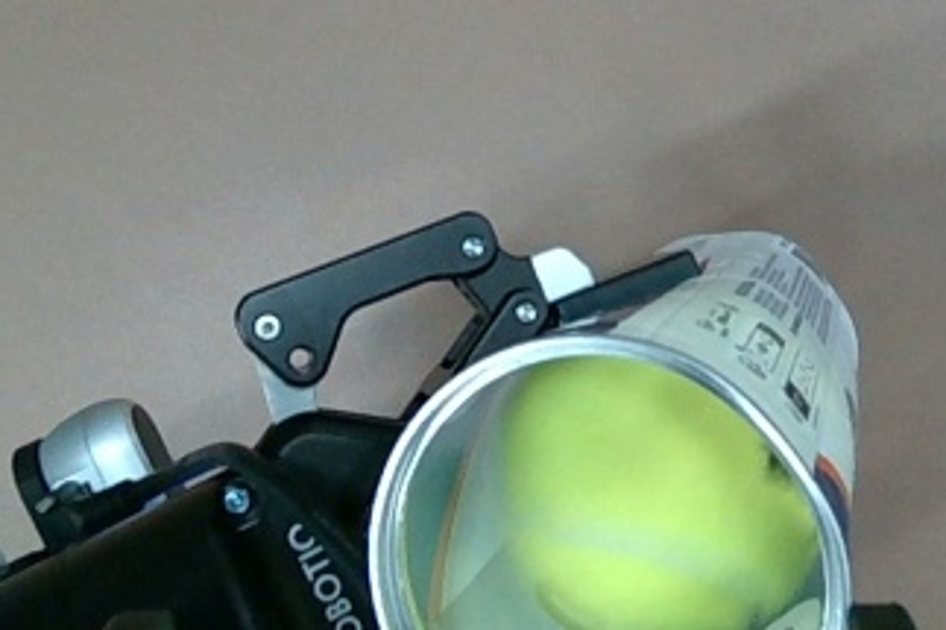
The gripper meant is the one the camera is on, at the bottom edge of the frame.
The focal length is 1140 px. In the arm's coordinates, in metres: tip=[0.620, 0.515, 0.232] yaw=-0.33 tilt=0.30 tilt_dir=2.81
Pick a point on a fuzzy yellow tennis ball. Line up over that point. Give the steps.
Fuzzy yellow tennis ball: pixel (663, 531)
Spot straight below the gripper: (594, 523)
Gap right in the picture ≈ 0.012 m
Gap up in the picture ≈ 0.000 m
Picture right, in the arm's axes = (cos(yaw), sin(yaw)) = (cos(-0.33), sin(-0.33)) = (0.946, -0.324)
Picture up, in the arm's axes = (-sin(yaw), cos(yaw)) = (0.324, 0.946)
Move = gap right × picture right + gap up × picture up = 0.012 × (0.946, -0.324) + 0.000 × (0.324, 0.946) = (0.011, -0.004) m
New position = tip + move = (0.620, 0.515) + (0.011, -0.004) = (0.631, 0.511) m
Distance to move = √(0.011² + (-0.004)²) = 0.012 m
Lined up before moving (within 0.02 m)? 0.012 < 0.02, so yes
